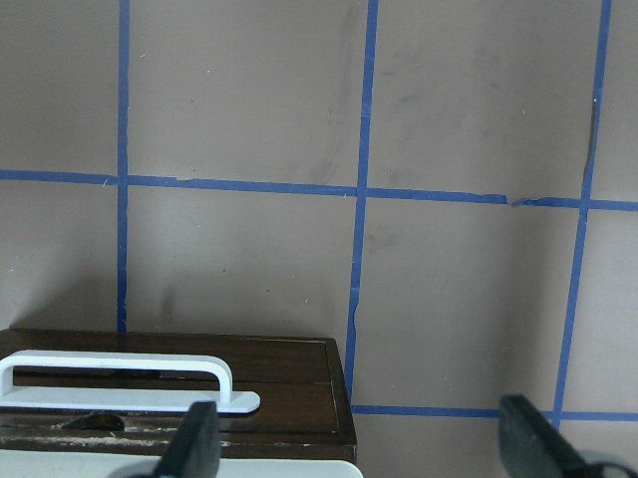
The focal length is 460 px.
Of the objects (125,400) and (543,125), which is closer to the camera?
(125,400)

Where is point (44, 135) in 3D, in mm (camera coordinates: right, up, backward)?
(-282, 101, -461)

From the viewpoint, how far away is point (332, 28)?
0.460 metres

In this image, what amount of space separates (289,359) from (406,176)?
219mm

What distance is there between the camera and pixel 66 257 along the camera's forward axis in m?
0.477

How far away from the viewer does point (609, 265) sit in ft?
1.645

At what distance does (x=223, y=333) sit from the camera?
0.494 meters

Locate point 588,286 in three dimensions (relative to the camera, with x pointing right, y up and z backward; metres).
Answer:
(0.289, -0.055, -0.504)

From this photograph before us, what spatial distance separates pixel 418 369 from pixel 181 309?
264mm

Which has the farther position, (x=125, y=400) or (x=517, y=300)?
(x=517, y=300)

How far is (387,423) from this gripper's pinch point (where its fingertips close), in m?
0.389

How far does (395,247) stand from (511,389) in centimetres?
21.1

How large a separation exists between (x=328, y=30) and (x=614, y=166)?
13.12 inches

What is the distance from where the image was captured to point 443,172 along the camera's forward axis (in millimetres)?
482

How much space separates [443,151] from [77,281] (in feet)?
1.329

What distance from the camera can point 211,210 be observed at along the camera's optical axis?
1.567ft

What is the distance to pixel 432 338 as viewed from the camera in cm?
50.3

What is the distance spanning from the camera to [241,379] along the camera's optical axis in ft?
1.266

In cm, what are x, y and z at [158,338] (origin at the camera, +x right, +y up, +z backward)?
(-17.1, -10.5, -47.2)

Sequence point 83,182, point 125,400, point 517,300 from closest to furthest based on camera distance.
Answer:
point 125,400
point 83,182
point 517,300

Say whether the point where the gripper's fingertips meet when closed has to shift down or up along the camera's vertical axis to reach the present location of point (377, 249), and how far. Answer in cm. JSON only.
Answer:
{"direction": "up", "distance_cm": 4.6}

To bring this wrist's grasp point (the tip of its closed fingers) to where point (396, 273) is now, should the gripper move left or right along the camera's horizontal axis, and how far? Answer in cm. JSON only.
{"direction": "right", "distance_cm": 6.5}

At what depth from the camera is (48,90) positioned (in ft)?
1.494

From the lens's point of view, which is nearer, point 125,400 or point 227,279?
point 125,400

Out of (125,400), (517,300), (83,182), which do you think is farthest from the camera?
(517,300)

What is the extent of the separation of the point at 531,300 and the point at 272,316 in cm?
28.3

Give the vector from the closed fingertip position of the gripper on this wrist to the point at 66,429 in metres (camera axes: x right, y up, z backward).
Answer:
(-0.178, -0.065, -0.136)
